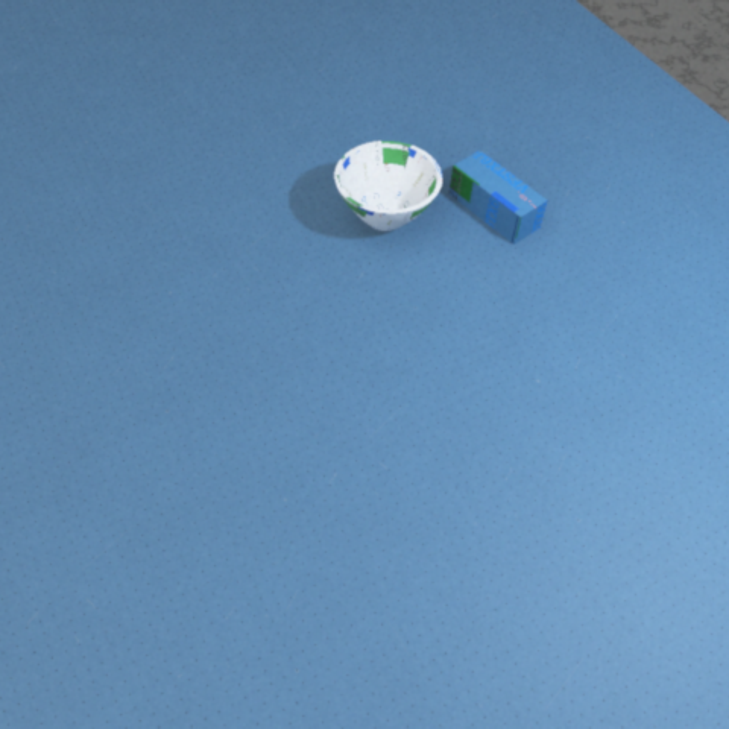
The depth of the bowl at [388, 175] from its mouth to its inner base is 50 millimetres.
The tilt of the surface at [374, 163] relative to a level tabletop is 62°.
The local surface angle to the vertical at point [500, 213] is 1°.
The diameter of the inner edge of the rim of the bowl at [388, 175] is 102 millimetres.
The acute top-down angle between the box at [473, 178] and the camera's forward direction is 42°.
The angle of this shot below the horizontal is 53°.
